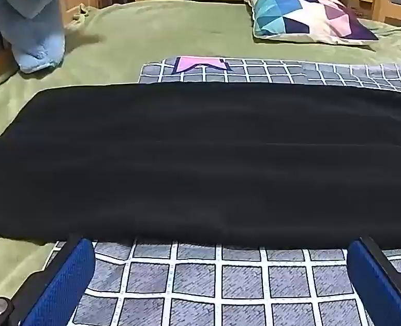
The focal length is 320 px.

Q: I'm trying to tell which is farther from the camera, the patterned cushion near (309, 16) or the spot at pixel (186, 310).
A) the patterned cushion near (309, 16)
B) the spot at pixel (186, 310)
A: A
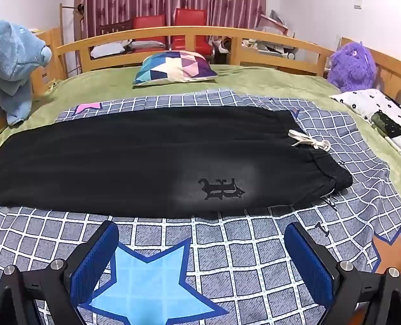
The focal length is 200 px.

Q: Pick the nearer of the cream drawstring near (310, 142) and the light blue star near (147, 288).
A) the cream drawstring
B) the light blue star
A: B
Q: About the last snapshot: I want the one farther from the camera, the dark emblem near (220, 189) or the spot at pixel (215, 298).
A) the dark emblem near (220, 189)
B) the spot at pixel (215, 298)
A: A
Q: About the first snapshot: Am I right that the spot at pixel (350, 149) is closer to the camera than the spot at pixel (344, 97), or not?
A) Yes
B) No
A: A
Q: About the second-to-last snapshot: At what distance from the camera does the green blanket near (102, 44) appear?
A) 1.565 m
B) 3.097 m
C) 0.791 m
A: C
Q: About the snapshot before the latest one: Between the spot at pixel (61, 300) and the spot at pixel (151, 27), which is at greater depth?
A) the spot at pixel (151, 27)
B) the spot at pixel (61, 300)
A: A
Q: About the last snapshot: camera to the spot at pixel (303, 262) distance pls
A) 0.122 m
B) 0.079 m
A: B
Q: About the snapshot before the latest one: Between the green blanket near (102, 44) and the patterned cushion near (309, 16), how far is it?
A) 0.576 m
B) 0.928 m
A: A
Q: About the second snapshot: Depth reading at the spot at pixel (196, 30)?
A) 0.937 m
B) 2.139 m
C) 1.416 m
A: A
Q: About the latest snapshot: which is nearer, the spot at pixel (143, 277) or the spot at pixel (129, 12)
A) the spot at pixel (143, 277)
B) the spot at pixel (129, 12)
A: A
